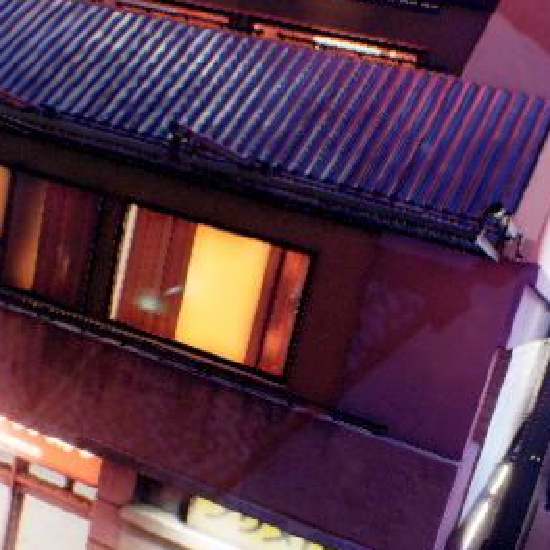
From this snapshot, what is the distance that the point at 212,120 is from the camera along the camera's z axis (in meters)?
6.89

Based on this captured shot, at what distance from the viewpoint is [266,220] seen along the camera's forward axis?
764 centimetres

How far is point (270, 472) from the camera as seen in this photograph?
19.4ft

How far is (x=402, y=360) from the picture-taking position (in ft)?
18.1

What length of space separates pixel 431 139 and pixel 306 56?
1.84 meters

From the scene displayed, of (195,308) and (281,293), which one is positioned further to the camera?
(195,308)

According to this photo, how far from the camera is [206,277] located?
871 centimetres

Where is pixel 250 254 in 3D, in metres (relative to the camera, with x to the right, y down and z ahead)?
(-0.23, -0.19, 8.43)

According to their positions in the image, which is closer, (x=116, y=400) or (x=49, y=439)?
(x=116, y=400)

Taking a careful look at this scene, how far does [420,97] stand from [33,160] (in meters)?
5.26

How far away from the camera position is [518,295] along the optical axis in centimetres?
509

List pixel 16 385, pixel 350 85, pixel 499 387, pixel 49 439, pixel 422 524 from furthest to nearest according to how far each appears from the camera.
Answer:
pixel 49 439
pixel 16 385
pixel 350 85
pixel 499 387
pixel 422 524

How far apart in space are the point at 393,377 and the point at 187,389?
6.97 feet

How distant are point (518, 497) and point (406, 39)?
13.1m

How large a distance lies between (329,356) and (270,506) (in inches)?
77.0

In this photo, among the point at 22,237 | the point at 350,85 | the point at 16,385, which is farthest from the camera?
the point at 22,237

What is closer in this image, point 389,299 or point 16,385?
point 389,299

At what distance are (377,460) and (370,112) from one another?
3.40 m

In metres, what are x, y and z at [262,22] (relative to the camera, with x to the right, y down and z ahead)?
(-0.02, -3.49, 10.08)

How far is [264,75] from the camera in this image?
23.5ft

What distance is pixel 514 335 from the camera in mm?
5437

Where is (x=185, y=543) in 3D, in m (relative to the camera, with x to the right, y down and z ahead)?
(-1.06, 3.22, 7.24)

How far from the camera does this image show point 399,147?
19.9 ft
